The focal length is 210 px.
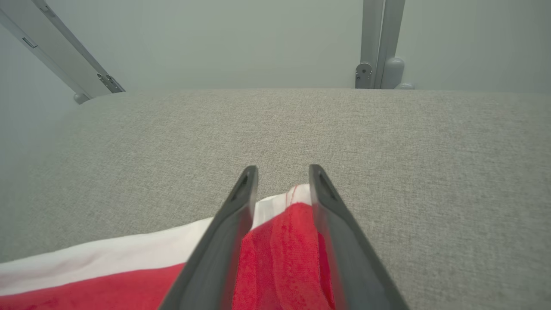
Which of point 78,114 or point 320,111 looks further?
point 78,114

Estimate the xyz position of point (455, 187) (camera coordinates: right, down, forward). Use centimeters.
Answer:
(12.0, 2.2, 13.5)

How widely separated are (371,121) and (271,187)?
0.345 ft

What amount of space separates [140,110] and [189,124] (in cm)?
10.9

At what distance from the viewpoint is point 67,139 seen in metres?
0.304

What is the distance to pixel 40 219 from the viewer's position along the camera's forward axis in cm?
21.5

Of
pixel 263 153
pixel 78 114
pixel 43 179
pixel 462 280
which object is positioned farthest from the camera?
pixel 78 114

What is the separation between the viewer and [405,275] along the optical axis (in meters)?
0.114

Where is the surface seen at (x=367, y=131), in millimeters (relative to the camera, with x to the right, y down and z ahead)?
(80, -19, 180)

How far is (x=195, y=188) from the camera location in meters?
0.185

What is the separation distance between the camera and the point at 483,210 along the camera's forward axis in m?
0.123

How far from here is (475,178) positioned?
0.443 ft

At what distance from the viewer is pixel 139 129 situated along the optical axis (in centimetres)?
26.4

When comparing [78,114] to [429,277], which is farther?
[78,114]

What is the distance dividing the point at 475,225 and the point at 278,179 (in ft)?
0.420

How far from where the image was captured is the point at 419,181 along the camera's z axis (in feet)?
0.472

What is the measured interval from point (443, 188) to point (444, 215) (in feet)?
0.062
